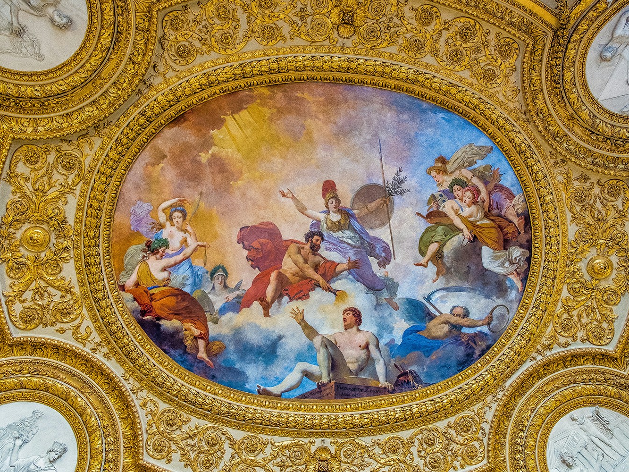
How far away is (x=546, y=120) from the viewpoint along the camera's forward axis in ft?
35.6

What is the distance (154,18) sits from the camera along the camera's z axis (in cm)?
1010

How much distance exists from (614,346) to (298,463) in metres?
6.59

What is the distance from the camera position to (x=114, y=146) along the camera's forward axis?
431 inches

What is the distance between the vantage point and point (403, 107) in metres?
11.5

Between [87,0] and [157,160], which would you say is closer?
[87,0]

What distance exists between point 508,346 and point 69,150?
928cm

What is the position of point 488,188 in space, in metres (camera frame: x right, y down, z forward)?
(3.54, -0.96, 11.82)

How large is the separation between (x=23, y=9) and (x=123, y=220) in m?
4.05

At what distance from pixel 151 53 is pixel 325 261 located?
540 cm

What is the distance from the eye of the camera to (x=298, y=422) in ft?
38.1

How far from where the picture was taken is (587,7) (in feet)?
31.8

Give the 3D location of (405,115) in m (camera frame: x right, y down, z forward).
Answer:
(1.81, -2.39, 11.57)

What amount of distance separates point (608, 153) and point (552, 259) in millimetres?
2260

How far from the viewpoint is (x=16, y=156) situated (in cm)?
1051

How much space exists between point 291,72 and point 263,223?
3212 millimetres

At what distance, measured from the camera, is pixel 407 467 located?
37.2 feet

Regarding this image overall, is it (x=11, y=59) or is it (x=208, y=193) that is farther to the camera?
(x=208, y=193)

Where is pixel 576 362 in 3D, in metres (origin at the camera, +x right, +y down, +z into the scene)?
(5.16, 2.50, 11.45)

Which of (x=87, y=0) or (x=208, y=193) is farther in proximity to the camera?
(x=208, y=193)

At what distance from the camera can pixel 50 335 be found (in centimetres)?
1095
